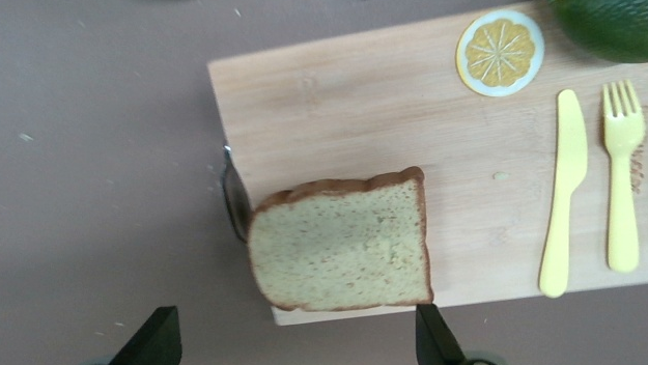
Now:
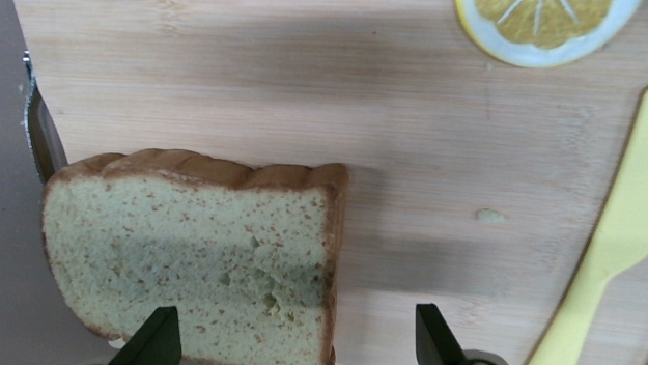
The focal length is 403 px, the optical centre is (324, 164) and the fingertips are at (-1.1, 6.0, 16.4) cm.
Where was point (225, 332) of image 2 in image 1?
[366, 282]
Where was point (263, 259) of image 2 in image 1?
[385, 228]
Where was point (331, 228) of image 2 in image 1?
[421, 200]
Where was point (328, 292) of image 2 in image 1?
[424, 239]
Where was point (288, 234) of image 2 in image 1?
[398, 210]
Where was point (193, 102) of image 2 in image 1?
[328, 151]
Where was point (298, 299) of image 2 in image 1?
[408, 248]
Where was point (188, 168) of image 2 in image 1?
[336, 186]
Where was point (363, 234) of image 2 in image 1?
[434, 204]
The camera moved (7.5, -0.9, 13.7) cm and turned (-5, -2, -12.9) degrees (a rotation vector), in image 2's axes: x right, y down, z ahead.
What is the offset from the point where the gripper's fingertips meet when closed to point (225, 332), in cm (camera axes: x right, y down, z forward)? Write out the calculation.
In image 1: (366, 282)
Lens distortion: small
Without the rotation = (366, 282) rotated by (5, 2, 12.9) degrees = (356, 253)
Disparity in x = 356 - 225 = 131 px
Pixels from centre = 356 - 324 = 32 px
Depth = (focal length * move right - pixels from centre * move ahead) / disparity = (403 * 7.5 - 32 * 13.7) / 131 = (3022.5 - 438.4) / 131 = 2584.1 / 131 = 19.7 cm
Right of the camera = (x - centre x) * depth / focal length = (225 - 324) * 19.7 / 403 = -4.8 cm
Down from the camera = (y - centre y) * depth / focal length = (332 - 164) * 19.7 / 403 = 8.2 cm
From the fingertips = (right, down, depth) - fingertips = (-4.8, 8.2, 19.7) - (-1.1, 6.0, 16.4) = (-3.7, 2.2, 3.3) cm
Between the fingers? no
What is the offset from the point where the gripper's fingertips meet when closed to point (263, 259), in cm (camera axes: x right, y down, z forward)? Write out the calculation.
In image 1: (385, 228)
Lens distortion: small
Without the rotation = (385, 228) rotated by (5, 2, 12.9) degrees = (387, 206)
Disparity in x = 387 - 263 = 124 px
Pixels from centre = 387 - 324 = 63 px
Depth = (focal length * move right - pixels from centre * move ahead) / disparity = (403 * 7.5 - 63 * 13.7) / 124 = (3022.5 - 863.1) / 124 = 2159.4 / 124 = 17.4 cm
Right of the camera = (x - centre x) * depth / focal length = (263 - 324) * 17.4 / 403 = -2.6 cm
Down from the camera = (y - centre y) * depth / focal length = (259 - 164) * 17.4 / 403 = 4.1 cm
From the fingertips = (right, down, depth) - fingertips = (-2.6, 4.1, 17.4) - (-1.1, 6.0, 16.4) = (-1.5, -1.9, 1.0) cm
Between the fingers? maybe
